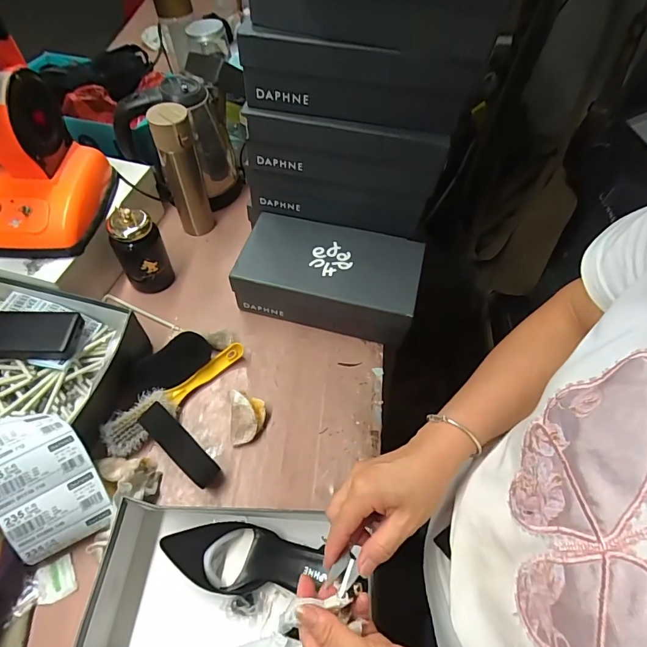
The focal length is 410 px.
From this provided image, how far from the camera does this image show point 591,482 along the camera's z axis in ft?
0.75

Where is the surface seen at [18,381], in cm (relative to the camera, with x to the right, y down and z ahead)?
(-43.7, 8.3, 59.2)

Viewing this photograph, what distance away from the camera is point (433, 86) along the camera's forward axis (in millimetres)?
528

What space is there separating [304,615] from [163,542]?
0.27 m

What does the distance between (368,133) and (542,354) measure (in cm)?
37.1

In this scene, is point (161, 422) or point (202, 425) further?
point (202, 425)

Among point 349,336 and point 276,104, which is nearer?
point 276,104

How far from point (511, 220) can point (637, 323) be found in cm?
66.4

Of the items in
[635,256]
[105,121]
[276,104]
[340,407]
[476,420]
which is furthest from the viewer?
[105,121]

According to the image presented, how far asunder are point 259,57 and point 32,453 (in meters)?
0.56

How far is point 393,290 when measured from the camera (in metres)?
0.64

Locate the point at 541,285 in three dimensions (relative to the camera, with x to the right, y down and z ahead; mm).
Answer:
(462, -79, 875)

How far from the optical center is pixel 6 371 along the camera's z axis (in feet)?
1.97

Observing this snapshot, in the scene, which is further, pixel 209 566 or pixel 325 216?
pixel 325 216

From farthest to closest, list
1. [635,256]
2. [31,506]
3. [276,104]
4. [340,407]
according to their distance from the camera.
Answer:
1. [340,407]
2. [276,104]
3. [31,506]
4. [635,256]

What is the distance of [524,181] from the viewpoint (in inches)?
31.34

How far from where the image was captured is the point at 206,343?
66.9 cm

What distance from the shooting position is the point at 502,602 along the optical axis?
0.968 ft

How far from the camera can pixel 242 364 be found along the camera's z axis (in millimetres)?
679

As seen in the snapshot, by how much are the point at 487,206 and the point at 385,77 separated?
0.40 m

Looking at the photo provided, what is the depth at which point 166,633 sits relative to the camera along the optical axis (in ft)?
1.59

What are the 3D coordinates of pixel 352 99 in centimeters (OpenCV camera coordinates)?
(3.8, -29.6, 54.7)

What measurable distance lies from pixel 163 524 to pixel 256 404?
19.3 cm
